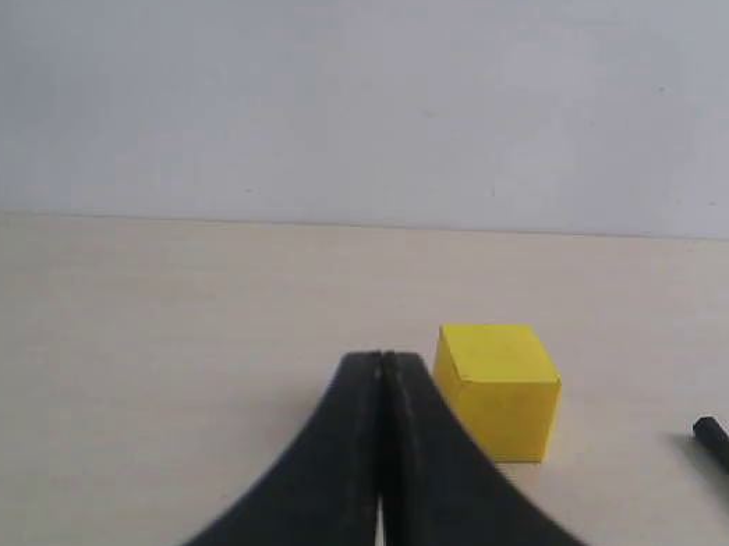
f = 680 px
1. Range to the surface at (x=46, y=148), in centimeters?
63.2 cm
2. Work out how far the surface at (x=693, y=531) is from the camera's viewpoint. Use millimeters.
382 mm
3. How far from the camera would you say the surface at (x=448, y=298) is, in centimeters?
58.0 cm
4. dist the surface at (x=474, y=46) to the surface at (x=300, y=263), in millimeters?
254 mm
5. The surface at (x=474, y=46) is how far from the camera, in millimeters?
612 mm
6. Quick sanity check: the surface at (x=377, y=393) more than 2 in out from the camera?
Yes
